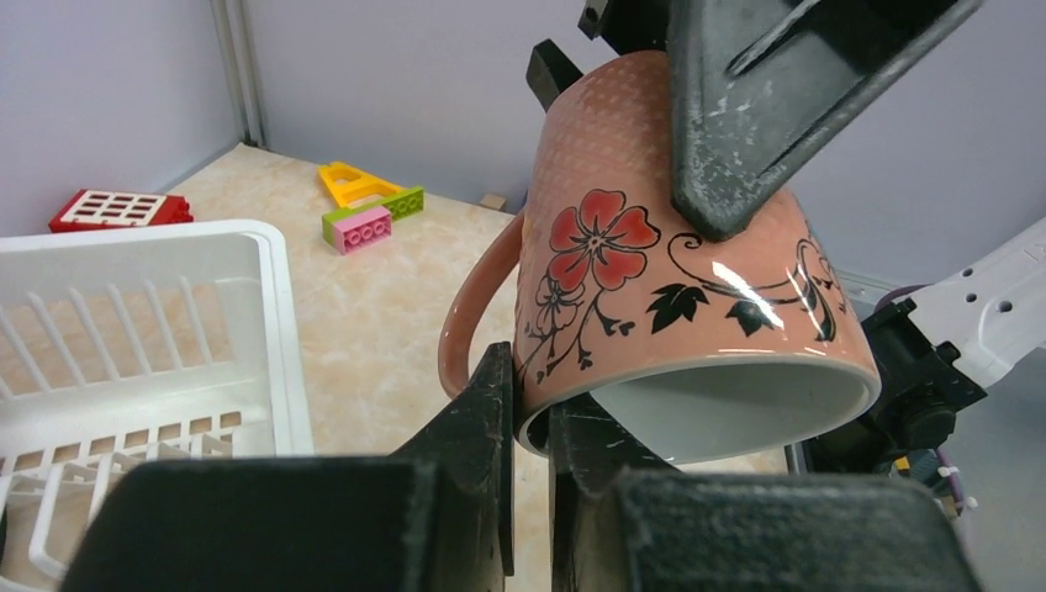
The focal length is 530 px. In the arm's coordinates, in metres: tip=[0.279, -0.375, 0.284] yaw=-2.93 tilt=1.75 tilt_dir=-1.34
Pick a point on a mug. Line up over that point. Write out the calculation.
Mug: at (691, 327)
Spot straight below the gripper: (531, 365)
Error right in the picture ≈ 0.024 m
Error up in the picture ≈ -0.032 m (measured in the arm's xy plane; from this camera angle, the point appears above the landing spot)
Picture right, in the arm's axes = (cos(yaw), sin(yaw)) = (cos(-2.93), sin(-2.93)) = (-0.978, -0.210)
Picture up, in the arm's axes = (-sin(yaw), cos(yaw)) = (0.210, -0.978)
Move = error right × picture right + error up × picture up = 0.024 × (-0.978, -0.210) + (-0.032) × (0.210, -0.978) = (-0.030, 0.026) m
New position = tip + move = (0.279, -0.375) + (-0.030, 0.026) = (0.249, -0.349) m
Distance to move = √((-0.030)² + 0.026²) = 0.040 m
Lined up to begin with (within 0.02 m)? 0.040 ≥ 0.02, so no
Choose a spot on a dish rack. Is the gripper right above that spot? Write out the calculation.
Dish rack: at (151, 360)
Spot straight below the gripper: (531, 365)
Error right in the picture ≈ -0.259 m
Error up in the picture ≈ 0.167 m
Picture right, in the arm's axes = (cos(yaw), sin(yaw)) = (cos(-2.93), sin(-2.93)) = (-0.978, -0.210)
Picture up, in the arm's axes = (-sin(yaw), cos(yaw)) = (0.210, -0.978)
Move = error right × picture right + error up × picture up = -0.259 × (-0.978, -0.210) + 0.167 × (0.210, -0.978) = (0.288, -0.109) m
New position = tip + move = (0.279, -0.375) + (0.288, -0.109) = (0.567, -0.484) m
Distance to move = √(0.288² + (-0.109)²) = 0.308 m
Lined up (within 0.02 m)? 0.308 ≥ 0.02, so no
